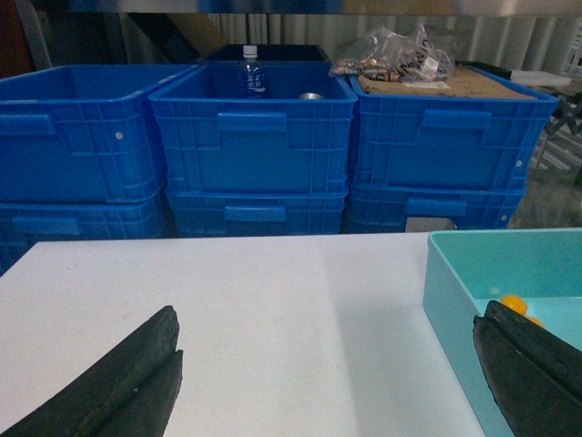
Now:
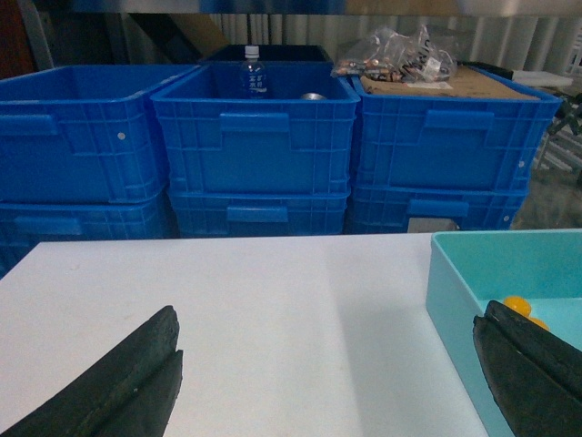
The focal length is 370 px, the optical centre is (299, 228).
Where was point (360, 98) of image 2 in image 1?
[358, 98]
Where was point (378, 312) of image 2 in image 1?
[376, 311]
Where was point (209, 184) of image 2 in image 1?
[207, 183]
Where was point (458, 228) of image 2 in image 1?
[456, 227]
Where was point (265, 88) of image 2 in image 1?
[263, 88]
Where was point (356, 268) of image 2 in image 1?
[353, 267]
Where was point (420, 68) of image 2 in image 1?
[418, 68]
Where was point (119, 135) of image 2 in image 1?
[117, 134]
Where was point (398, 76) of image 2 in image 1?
[396, 76]
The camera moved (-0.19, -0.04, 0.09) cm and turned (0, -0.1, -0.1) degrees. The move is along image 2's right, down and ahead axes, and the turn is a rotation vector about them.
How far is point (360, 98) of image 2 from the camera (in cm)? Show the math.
Match in image 1: (358, 98)
Lens distortion: small
With the camera's turn undone = (358, 98) rotated by (0, 0.1, 0.1) degrees = (359, 98)
Parallax in x = 359 - 360 = -1 px, too small to triangulate
Estimated depth ≈ 58.1 cm
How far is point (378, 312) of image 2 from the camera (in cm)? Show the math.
Match in image 1: (376, 311)
Lens distortion: small
With the camera's turn undone = (376, 311) rotated by (0, 0.1, 0.1) degrees = (377, 311)
Parallax in x = 377 - 378 = -1 px, too small to triangulate
Estimated depth ≈ 44.7 cm
